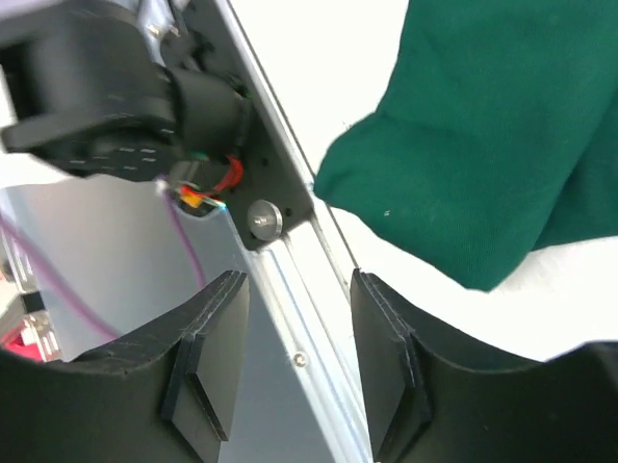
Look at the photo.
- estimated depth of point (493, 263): 7.4 in.
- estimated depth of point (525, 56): 7.0 in.
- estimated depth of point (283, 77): 11.0 in.
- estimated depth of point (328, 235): 10.9 in.
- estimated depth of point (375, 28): 9.2 in.
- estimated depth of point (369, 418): 4.6 in.
